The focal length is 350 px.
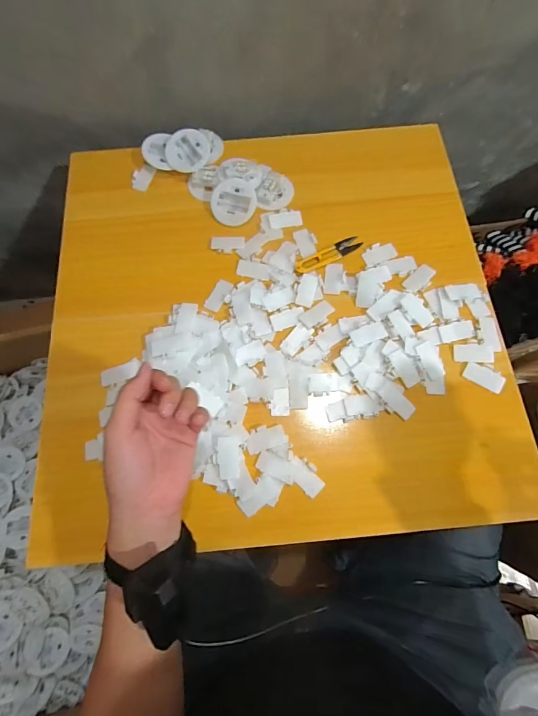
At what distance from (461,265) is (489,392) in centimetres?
18.0

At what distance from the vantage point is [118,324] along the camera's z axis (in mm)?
491

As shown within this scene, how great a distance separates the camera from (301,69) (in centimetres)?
54.2

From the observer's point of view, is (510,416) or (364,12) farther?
(364,12)

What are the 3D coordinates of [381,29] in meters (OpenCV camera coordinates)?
(0.156, -0.455, 0.488)

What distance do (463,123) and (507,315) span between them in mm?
364

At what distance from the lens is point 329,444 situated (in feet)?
1.40

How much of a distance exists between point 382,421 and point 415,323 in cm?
13.8

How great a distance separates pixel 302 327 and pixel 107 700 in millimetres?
407

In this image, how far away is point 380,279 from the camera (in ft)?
1.59

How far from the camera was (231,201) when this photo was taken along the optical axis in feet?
1.72

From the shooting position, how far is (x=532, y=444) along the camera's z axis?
415 mm

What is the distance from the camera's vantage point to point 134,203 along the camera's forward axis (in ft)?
1.77

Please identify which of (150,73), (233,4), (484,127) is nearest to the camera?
(233,4)

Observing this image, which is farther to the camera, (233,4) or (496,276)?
(496,276)

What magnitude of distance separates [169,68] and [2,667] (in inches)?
38.91

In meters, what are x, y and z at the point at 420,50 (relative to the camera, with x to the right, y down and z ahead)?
(0.222, -0.450, 0.517)

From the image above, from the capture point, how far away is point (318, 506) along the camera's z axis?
409 millimetres

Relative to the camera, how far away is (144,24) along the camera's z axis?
48.0cm

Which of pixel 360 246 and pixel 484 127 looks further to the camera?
pixel 484 127

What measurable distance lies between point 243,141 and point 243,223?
0.543 feet

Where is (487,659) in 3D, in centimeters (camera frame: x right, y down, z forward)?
(24.0, 33.2, 38.8)

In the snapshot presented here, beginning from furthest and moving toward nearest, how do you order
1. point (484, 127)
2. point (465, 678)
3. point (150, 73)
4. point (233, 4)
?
point (484, 127) > point (150, 73) > point (233, 4) > point (465, 678)
